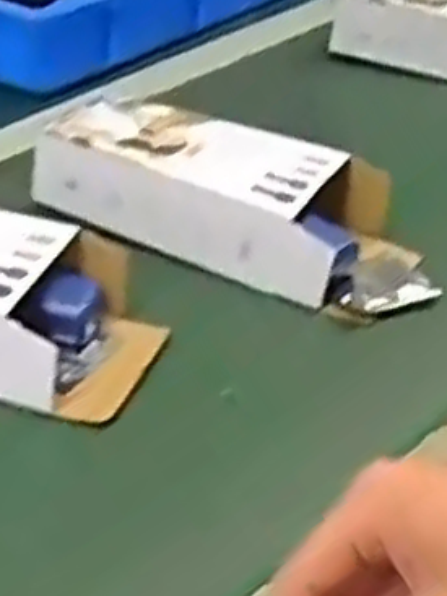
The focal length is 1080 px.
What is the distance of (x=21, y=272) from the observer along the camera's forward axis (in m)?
0.604

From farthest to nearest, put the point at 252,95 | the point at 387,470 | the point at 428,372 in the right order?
the point at 252,95 > the point at 428,372 > the point at 387,470

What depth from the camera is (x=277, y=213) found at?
67.6 centimetres

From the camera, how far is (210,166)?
713 mm

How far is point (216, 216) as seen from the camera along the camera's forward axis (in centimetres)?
69.3

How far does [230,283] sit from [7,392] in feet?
0.580

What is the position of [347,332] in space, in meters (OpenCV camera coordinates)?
(0.076, 0.022, 0.670)

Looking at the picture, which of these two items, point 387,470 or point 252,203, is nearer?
point 387,470

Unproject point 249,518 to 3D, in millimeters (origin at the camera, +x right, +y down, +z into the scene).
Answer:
(17, 144, 695)

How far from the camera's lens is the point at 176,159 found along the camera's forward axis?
71.0cm

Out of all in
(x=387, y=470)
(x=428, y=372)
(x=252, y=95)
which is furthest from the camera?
(x=252, y=95)

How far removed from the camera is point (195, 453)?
705mm

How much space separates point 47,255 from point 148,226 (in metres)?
0.112

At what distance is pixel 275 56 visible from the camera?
1.016m

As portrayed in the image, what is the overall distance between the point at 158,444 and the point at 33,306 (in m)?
0.149

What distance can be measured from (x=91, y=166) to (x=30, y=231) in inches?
3.93

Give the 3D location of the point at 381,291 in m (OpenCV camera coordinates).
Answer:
(0.100, -0.003, 0.689)

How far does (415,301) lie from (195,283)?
14.0 cm

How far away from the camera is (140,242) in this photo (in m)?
0.716

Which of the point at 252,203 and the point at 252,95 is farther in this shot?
the point at 252,95

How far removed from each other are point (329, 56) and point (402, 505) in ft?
2.371

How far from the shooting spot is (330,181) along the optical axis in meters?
0.736
